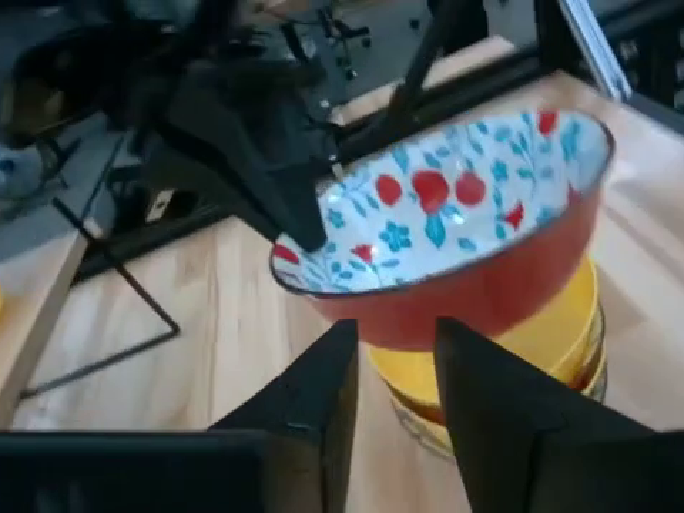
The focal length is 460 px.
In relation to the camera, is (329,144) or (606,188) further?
(329,144)

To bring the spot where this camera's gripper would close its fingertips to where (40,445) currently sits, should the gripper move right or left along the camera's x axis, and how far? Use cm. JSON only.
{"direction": "left", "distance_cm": 3.7}

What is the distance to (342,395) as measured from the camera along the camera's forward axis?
71 millimetres

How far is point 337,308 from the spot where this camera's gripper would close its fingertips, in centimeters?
2.8

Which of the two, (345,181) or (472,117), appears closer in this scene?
(345,181)

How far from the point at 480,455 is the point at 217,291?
0.464 metres

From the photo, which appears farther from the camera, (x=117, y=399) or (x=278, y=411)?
(x=117, y=399)

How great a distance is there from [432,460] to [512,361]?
23.9 cm

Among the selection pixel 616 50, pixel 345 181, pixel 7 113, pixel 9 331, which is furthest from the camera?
pixel 616 50

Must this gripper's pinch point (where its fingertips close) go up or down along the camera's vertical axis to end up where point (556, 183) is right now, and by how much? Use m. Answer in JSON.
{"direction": "up", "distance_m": 0.047}

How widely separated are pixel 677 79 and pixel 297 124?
0.628 metres

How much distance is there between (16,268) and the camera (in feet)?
1.244

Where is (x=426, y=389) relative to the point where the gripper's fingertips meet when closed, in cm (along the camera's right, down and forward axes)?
(2.6, 4.2, 10.4)

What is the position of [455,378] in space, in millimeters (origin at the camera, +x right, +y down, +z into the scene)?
(22, 24, 89)

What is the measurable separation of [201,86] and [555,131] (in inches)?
5.13

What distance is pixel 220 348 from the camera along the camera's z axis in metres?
0.444

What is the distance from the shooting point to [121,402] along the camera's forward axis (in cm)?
44.2

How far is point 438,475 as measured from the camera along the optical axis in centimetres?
28.2

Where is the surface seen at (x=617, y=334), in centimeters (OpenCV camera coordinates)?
(18.5, 5.2, 30.1)

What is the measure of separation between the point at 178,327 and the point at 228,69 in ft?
1.236

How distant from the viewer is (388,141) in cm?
59.6

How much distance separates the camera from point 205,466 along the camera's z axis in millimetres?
36

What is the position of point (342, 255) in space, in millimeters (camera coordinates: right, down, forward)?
(1, 0, 198)

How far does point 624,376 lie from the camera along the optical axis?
0.916 ft

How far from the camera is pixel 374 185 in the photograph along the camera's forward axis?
8.41 inches

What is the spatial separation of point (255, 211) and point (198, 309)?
34.3 cm

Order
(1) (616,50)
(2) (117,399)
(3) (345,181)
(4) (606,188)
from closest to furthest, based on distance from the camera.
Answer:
(3) (345,181)
(4) (606,188)
(2) (117,399)
(1) (616,50)
